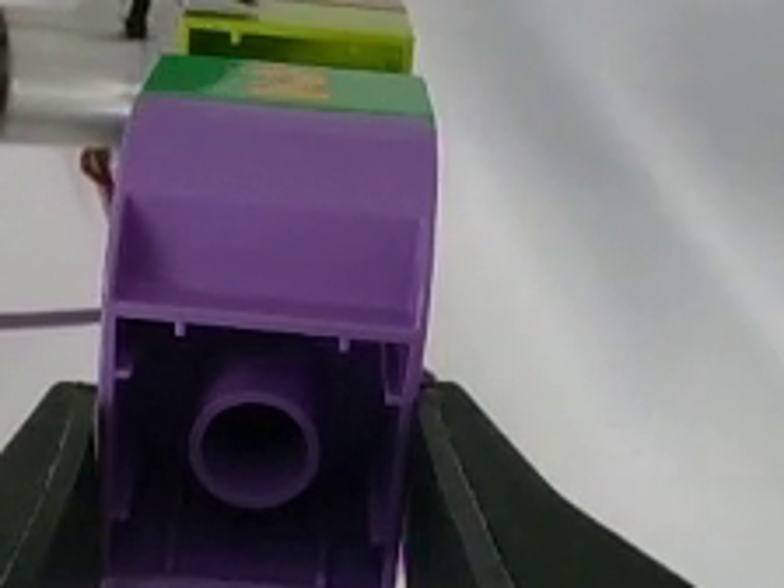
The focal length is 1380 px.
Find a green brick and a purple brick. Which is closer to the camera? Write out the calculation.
Green brick: pixel (183, 75), depth: about 15.5 cm
Purple brick: pixel (271, 229), depth: about 13.5 cm
Compare the depths: 13.5 < 15.5
Answer: purple brick
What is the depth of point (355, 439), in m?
0.144
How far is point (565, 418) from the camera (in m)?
0.401
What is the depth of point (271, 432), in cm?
14.5
